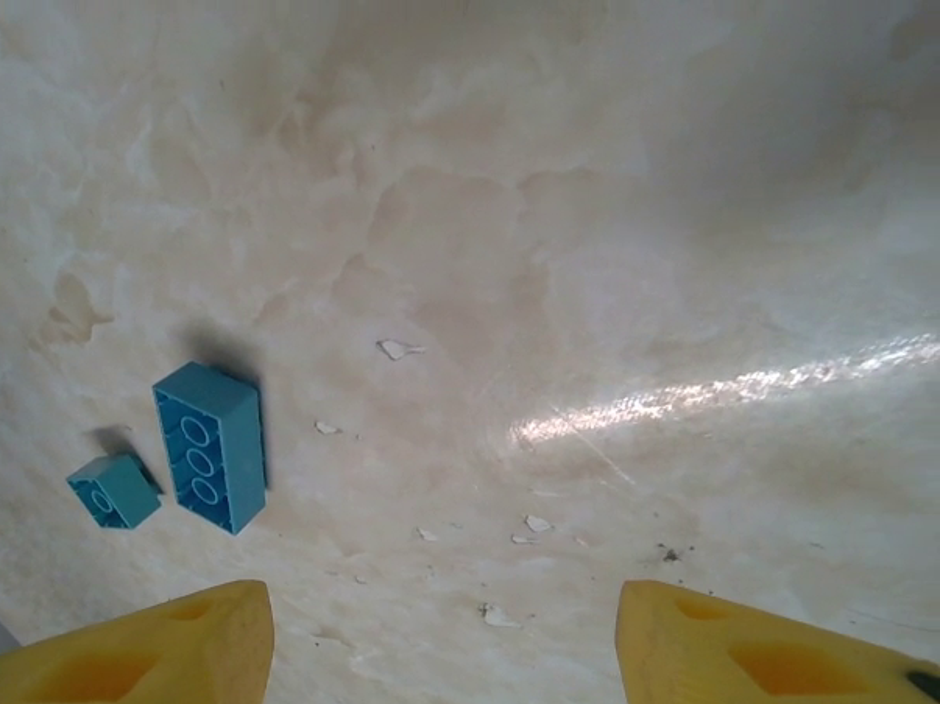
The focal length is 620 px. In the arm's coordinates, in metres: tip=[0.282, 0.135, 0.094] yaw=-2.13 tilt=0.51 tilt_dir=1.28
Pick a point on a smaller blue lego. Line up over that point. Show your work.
Smaller blue lego: pixel (114, 489)
Going straight down, the gripper lands at: (603, 354)
Error right in the picture ≈ -0.209 m
Error up in the picture ≈ -0.121 m
Picture right, in the arm's axes = (cos(yaw), sin(yaw)) = (cos(-2.13), sin(-2.13)) = (-0.531, -0.848)
Picture up, in the arm's axes = (-sin(yaw), cos(yaw)) = (0.848, -0.531)
Move = error right * picture right + error up * picture up = -0.209 * (-0.531, -0.848) + (-0.121) * (0.848, -0.531) = (0.008, 0.241) m
Goal = tip + move = (0.282, 0.135) + (0.008, 0.241) = (0.290, 0.376) m
Length of the move = sqrt(0.008^2 + 0.241^2) = 0.241 m
Already lined up (within 0.02 m)? 0.241 >= 0.02, so no
